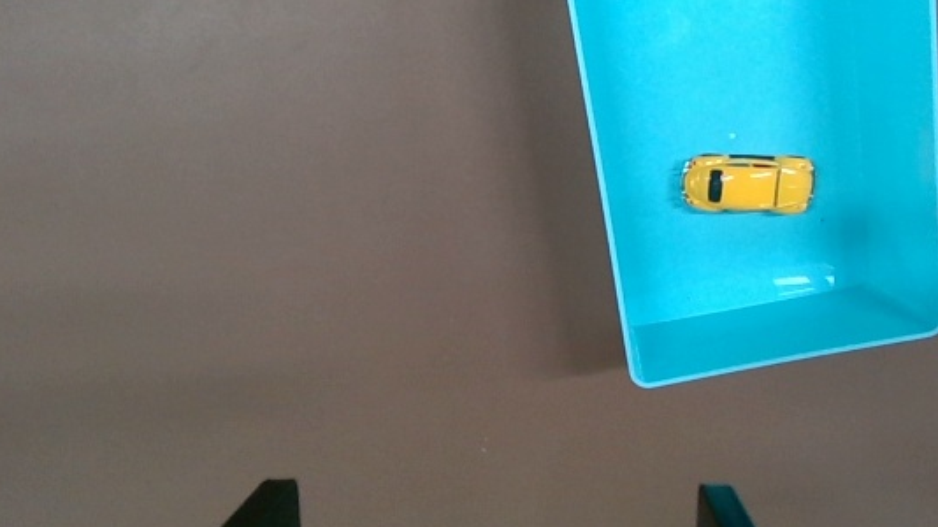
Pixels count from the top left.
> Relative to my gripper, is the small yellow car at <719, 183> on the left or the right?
The small yellow car at <719, 183>? right.
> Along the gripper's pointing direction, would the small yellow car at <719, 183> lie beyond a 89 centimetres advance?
No
